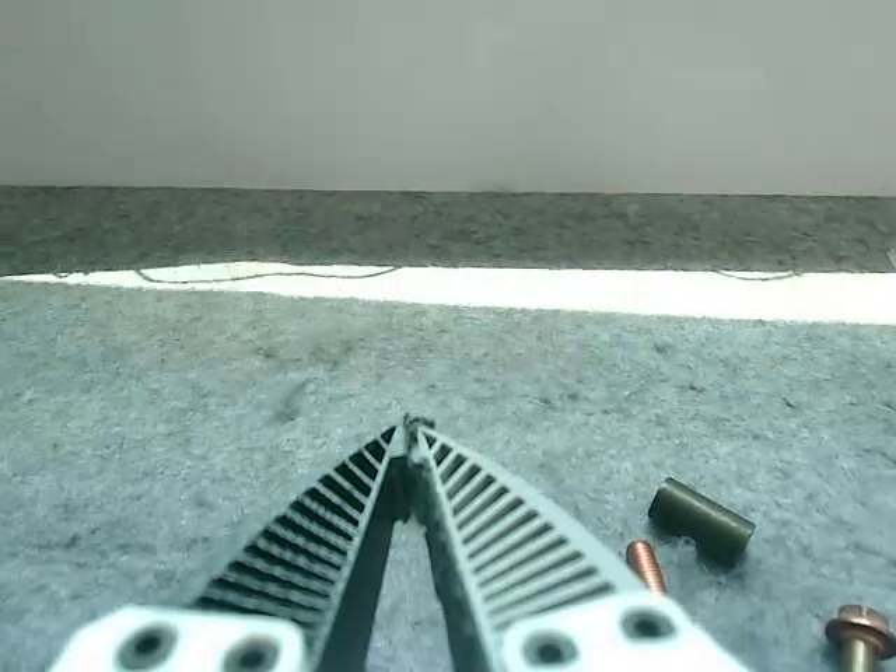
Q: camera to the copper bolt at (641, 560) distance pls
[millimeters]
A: 226 millimeters
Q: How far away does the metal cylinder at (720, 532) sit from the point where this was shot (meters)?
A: 0.227 meters
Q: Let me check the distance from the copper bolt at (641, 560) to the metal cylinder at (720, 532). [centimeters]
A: 3.0 centimeters
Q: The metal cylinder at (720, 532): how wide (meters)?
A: 0.015 meters
